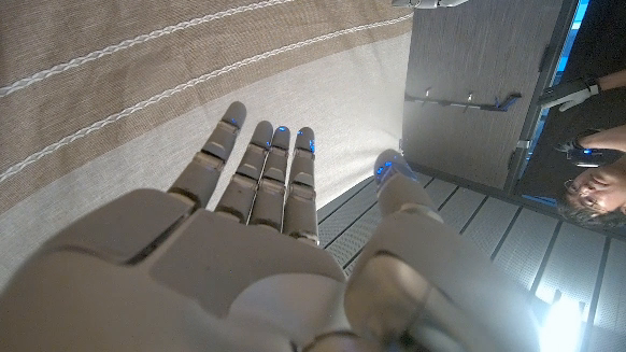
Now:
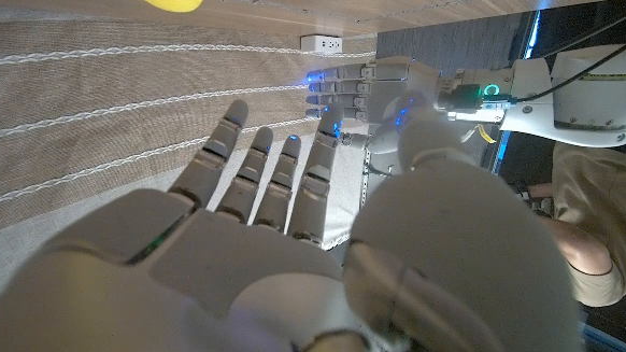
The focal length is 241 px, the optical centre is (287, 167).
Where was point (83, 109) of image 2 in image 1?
[125, 36]
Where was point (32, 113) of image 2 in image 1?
[81, 45]
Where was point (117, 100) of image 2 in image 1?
[155, 23]
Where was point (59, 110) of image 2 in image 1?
[104, 39]
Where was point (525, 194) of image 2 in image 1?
[594, 87]
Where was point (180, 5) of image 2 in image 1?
out of view
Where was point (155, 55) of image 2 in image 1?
out of view
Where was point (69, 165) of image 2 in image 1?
[125, 98]
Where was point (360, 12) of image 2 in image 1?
out of view
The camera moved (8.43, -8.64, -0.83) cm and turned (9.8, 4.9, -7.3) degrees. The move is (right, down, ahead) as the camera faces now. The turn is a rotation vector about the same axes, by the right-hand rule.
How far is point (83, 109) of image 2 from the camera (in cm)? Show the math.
Same point in image 1: (125, 36)
Lens distortion: small, but non-square pixels can throw off triangulation
Depth by eye ≈ 48.4 cm
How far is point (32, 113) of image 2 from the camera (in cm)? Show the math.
Same point in image 1: (81, 45)
Lens distortion: small, but non-square pixels can throw off triangulation
Depth by eye ≈ 44.5 cm
